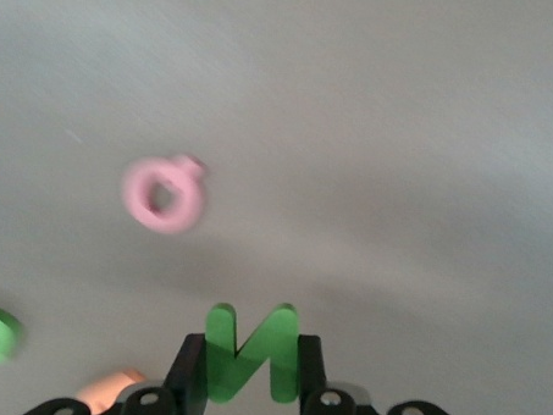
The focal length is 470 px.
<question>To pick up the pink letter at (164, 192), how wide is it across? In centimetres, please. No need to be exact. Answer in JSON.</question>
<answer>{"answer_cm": 4}</answer>
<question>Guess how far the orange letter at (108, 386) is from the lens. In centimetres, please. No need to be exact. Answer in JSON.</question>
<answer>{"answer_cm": 24}</answer>
